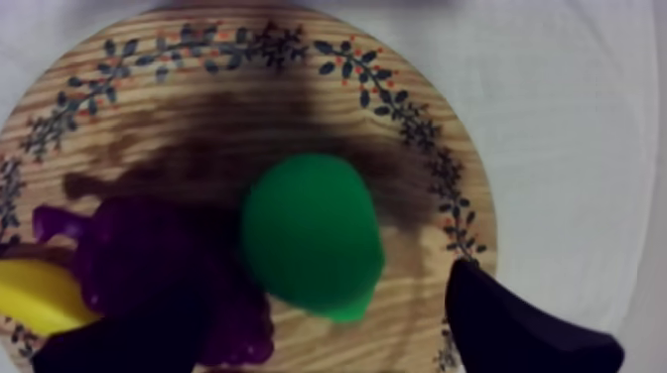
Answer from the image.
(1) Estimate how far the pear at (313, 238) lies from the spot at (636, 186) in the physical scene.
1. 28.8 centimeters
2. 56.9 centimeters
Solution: 1
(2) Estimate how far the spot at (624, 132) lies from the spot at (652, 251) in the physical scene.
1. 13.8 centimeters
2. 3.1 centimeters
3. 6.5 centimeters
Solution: 1
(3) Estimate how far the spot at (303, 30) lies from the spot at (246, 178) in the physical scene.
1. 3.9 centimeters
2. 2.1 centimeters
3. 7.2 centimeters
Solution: 3
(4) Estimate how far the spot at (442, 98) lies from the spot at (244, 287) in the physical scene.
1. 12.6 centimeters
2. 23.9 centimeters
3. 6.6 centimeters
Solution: 1
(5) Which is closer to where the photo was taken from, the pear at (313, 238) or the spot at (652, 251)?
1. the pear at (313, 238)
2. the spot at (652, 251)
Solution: 1
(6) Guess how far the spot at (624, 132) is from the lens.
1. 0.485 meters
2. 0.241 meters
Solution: 2
